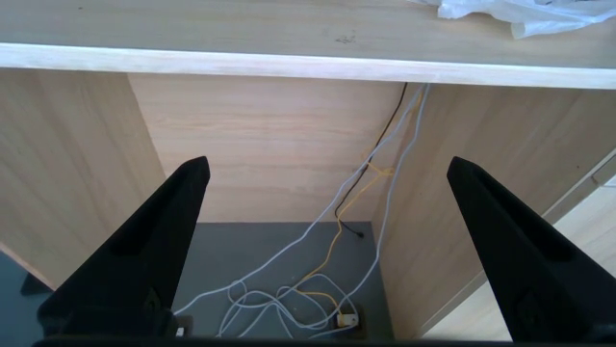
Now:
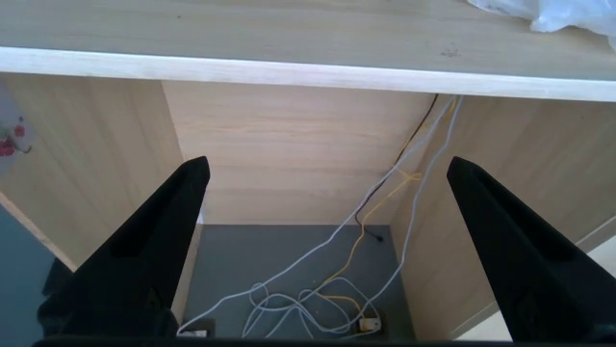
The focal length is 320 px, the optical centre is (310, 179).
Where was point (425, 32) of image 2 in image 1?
[329, 19]
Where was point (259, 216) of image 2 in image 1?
[239, 214]
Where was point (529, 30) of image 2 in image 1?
[437, 17]
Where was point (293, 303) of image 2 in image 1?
[270, 299]
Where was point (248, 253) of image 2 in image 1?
[228, 250]
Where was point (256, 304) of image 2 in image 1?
[234, 301]
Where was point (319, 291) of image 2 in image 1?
[297, 288]
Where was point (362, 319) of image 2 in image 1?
[339, 315]
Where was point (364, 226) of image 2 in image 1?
[341, 222]
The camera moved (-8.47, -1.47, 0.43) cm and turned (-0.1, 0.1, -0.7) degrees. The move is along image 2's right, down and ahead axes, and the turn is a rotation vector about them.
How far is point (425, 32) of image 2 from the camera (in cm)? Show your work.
Match in image 1: (329, 19)
Lens distortion: small
With the camera's turn undone = (329, 19) rotated by (0.1, -0.1, 0.7) degrees = (330, 19)
Parallax in x = 330 - 425 = -95 px
Pixels from centre = 330 - 310 = 20 px
Depth = (focal length × move right - pixels from centre × move ahead) / parallax = (320 × (-8.47) - 20 × 0.43) / (-95) = (-2710.4 - 8.6) / (-95) = -2719 / (-95) = 28.6 cm
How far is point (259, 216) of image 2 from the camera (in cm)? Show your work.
Match in image 1: (239, 214)
Lens distortion: small
With the camera's turn undone = (239, 214) rotated by (0.1, -0.1, 0.7) degrees = (238, 213)
Parallax in x = 238 - 259 = -21 px
Pixels from centre = 238 - 310 = -72 px
Depth = (focal length × move right - pixels from centre × move ahead) / parallax = (320 × (-8.47) - (-72) × 0.43) / (-21) = (-2710.4 - (-30.96)) / (-21) = -2679.44 / (-21) = 127.6 cm
